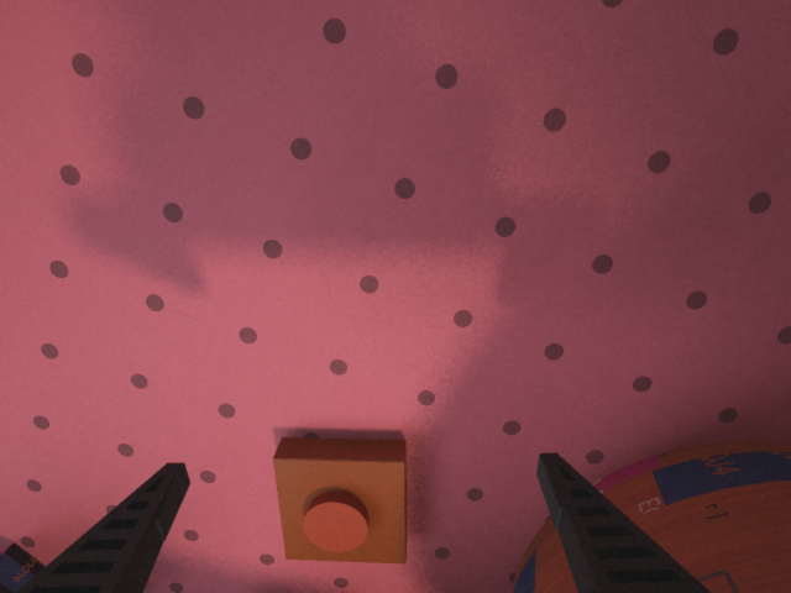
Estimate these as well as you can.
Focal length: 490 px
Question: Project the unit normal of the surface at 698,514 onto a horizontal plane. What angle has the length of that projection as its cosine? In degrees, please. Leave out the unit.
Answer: 14

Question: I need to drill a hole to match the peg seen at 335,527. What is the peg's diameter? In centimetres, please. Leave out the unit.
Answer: 3

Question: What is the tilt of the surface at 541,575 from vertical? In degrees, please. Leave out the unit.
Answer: 17

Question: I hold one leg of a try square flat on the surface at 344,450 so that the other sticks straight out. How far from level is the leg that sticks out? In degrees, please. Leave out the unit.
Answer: 0

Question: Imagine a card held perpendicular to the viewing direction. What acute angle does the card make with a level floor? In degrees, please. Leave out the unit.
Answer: 21

